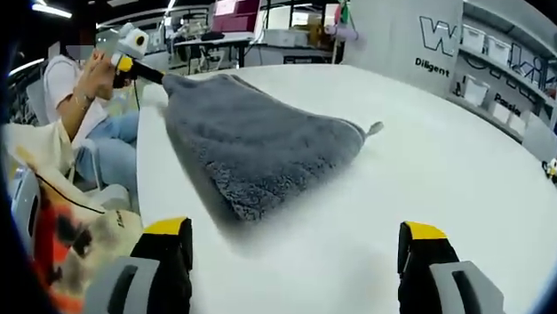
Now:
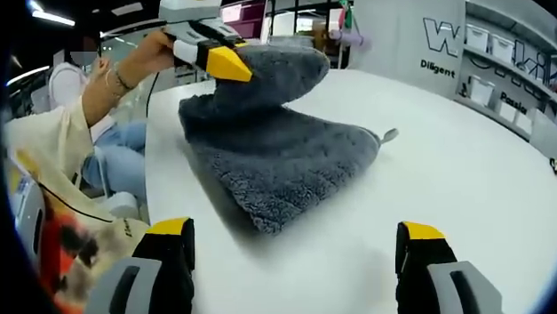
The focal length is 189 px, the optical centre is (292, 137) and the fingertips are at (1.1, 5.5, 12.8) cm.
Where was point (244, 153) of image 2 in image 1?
[228, 143]
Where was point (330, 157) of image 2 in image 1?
[311, 149]
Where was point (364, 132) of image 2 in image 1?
[348, 126]
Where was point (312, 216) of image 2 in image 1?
[292, 206]
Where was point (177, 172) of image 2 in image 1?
[166, 163]
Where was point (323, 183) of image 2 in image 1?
[303, 174]
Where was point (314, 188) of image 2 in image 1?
[294, 178]
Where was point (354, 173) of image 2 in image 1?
[336, 165]
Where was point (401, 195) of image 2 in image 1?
[386, 190]
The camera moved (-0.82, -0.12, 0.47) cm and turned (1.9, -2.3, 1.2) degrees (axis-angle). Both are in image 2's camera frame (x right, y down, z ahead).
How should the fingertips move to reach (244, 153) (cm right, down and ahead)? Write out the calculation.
Match in image 1: (228, 143)
Lens distortion: small
Corrected for the turn = (228, 143) rotated by (-1.9, 2.3, -1.2) degrees = (236, 150)
Disparity in x = 236 − 244 = -8 px, too small to triangulate
Estimated depth ≈ 17.3 cm
Right of the camera = (x − centre x) × depth / focal length = (244 − 292) × 17.3 / 189 = -4.4 cm
Down from the camera = (y − centre y) × depth / focal length = (153 − 137) × 17.3 / 189 = 1.5 cm
Offset = (right, down, depth) − fingertips = (-4.4, 1.5, 17.3) − (1.1, 5.5, 12.8) = (-5.5, -4.0, 4.5) cm
Between the fingers? no
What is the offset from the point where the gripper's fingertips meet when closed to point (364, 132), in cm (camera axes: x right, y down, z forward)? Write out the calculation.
Match in image 1: (348, 126)
Lens distortion: small
Corrected for the turn = (348, 126) rotated by (-1.9, 2.3, -1.2) degrees = (356, 131)
Disparity in x = 356 − 364 = -8 px, too small to triangulate
Estimated depth ≈ 20.5 cm
Right of the camera ≈ 8.3 cm
Down from the camera ≈ -0.6 cm
Offset = (right, down, depth) − fingertips = (8.3, -0.6, 20.5) − (1.1, 5.5, 12.8) = (7.2, -6.1, 7.7) cm
Between the fingers? no
